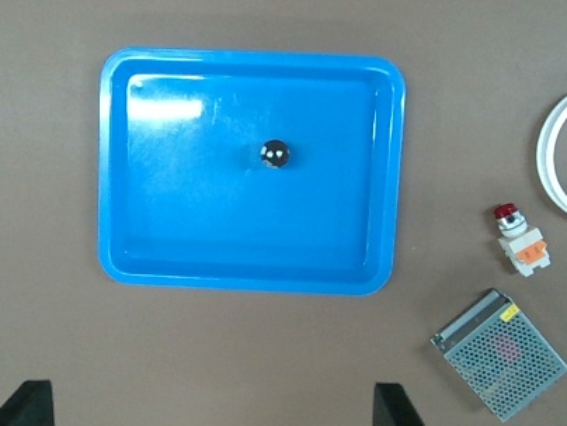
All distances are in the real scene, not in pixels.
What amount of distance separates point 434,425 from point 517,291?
0.633 feet

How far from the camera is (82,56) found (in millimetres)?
606

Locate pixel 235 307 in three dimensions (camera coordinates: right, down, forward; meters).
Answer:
(-0.059, 0.113, 0.654)

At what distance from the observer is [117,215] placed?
2.035 feet

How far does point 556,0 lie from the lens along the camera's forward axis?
62.5cm

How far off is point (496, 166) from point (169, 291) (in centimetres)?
41.1

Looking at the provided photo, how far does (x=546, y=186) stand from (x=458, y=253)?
0.123 m

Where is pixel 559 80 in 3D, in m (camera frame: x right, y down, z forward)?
(0.314, -0.151, 0.637)

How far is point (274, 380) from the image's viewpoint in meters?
0.669

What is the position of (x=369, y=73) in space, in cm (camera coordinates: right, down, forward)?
(9.4, -15.3, 60.3)

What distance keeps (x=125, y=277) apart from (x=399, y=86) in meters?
0.374

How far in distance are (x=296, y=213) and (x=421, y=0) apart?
10.91 inches

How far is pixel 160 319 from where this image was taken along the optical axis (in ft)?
2.136

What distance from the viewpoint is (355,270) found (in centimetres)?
64.9

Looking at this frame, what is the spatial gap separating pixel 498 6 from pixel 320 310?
40.2cm

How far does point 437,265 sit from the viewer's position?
659mm

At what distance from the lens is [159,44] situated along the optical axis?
0.608m

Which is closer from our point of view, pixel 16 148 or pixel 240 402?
pixel 16 148

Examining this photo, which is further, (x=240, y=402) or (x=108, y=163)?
(x=240, y=402)

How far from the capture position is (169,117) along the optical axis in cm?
61.9
